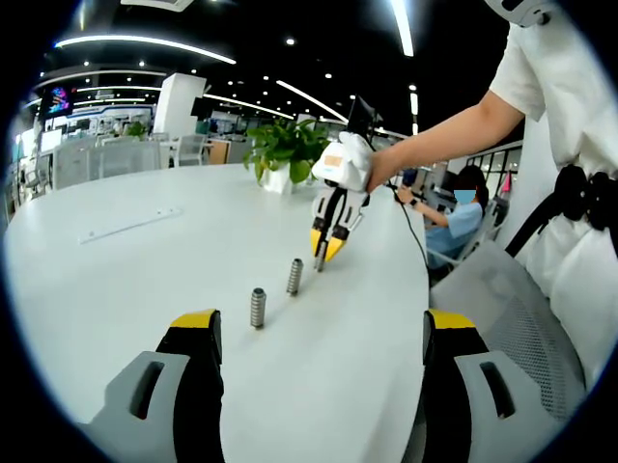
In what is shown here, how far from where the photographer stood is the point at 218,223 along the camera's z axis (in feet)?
1.427

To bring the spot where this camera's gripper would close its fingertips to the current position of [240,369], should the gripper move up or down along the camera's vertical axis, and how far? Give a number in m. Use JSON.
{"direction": "down", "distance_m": 0.085}

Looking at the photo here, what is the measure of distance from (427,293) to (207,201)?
0.618 m

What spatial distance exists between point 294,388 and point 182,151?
328.3 cm

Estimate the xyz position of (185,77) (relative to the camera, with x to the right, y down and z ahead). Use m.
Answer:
(-3.584, -4.080, 3.563)

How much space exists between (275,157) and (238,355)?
62.3 centimetres

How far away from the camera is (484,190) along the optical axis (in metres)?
0.933

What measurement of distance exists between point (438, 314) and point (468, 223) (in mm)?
1184

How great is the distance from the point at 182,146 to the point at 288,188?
8.873ft

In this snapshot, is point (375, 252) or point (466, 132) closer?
point (466, 132)

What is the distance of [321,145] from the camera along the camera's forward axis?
2.325 ft

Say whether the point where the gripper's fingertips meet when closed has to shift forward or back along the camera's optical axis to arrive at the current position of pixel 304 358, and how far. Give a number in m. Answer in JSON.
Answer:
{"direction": "forward", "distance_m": 0.077}

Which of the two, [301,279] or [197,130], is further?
[197,130]

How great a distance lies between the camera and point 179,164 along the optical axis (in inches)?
96.00

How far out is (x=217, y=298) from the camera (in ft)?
0.789

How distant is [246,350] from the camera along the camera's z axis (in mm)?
183

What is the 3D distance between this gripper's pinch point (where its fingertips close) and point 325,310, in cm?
16.9

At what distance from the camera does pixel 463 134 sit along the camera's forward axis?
0.250m

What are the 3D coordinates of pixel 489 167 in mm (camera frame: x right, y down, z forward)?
(4126, -1439, 3471)

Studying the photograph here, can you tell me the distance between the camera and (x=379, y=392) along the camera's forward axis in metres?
0.159

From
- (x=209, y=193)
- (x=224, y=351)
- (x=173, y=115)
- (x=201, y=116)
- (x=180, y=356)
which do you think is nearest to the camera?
(x=180, y=356)

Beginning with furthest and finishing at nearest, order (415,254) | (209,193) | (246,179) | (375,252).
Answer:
(246,179)
(209,193)
(415,254)
(375,252)

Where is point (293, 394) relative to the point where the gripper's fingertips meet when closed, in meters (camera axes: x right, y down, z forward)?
(-0.027, 0.103, 0.031)

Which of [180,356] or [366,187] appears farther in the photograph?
[366,187]

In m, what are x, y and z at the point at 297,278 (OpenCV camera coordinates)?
(-0.027, 0.070, 0.276)

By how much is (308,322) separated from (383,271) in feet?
0.731

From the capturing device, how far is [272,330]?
219 mm
